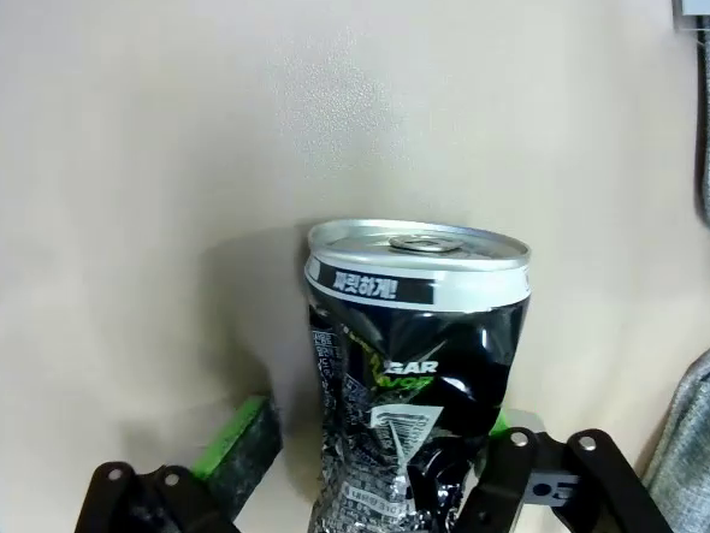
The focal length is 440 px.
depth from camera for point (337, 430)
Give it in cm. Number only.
11.0
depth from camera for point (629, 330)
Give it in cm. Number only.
15.7
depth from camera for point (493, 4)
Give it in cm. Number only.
11.6
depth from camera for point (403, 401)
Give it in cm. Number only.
9.1
